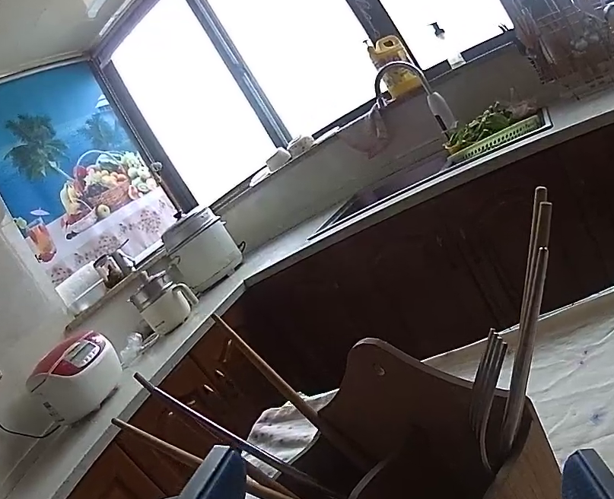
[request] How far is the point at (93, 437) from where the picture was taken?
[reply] Around 40.6 inches
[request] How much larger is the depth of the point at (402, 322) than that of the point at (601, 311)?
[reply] Around 40.3 inches
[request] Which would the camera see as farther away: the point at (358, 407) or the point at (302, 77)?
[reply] The point at (302, 77)
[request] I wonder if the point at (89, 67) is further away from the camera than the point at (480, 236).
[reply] Yes
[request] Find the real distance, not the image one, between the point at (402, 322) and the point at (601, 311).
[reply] Around 40.9 inches
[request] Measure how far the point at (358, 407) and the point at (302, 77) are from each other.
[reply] Around 78.0 inches
